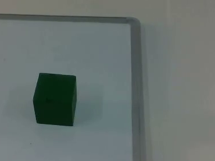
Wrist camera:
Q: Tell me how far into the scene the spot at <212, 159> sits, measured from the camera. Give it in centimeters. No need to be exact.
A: Approximately 44 cm.
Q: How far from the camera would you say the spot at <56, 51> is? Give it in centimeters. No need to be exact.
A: I'd say 57 cm.
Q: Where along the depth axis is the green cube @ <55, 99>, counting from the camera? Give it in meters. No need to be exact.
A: It's roughly 0.43 m from the lens.
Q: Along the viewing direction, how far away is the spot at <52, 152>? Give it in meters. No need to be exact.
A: I'd say 0.43 m.
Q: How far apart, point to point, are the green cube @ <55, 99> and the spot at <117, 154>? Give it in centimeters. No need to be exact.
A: Just about 11 cm.
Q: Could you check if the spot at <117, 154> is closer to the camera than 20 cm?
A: no
